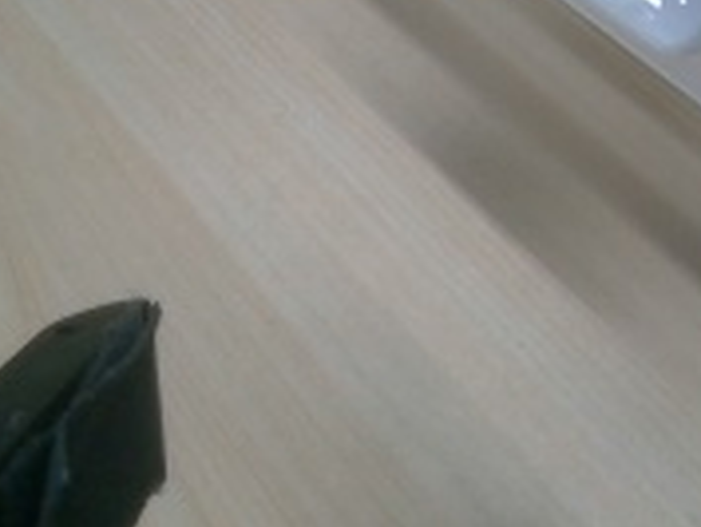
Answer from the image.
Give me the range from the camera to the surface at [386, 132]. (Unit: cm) About 19.7 cm.
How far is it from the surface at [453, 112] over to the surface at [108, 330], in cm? About 12.6 cm.
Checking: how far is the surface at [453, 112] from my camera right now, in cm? About 19.9 cm.
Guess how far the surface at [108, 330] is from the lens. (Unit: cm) About 9.0 cm.
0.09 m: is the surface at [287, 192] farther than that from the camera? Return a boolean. True
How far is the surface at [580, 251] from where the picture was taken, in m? About 0.179 m.
